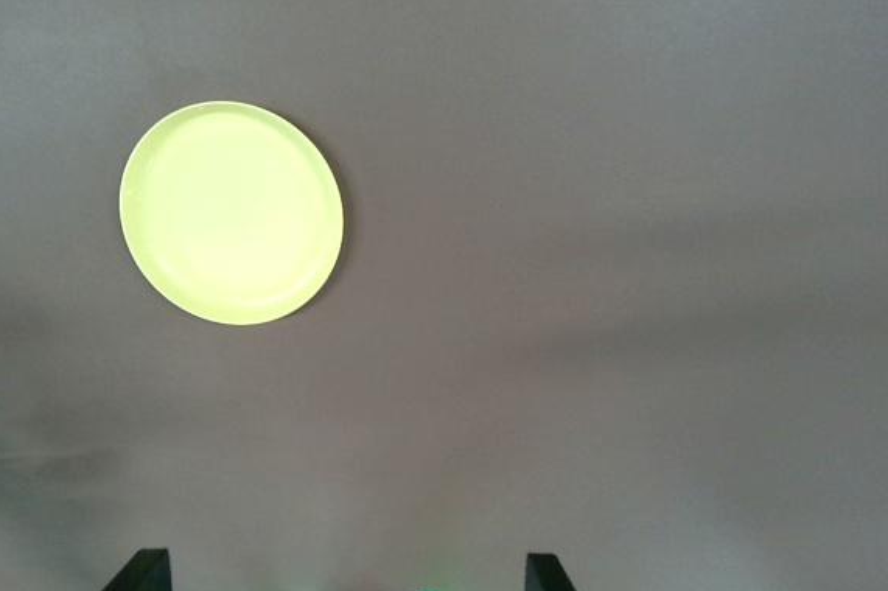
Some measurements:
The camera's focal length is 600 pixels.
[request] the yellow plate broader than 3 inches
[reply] yes
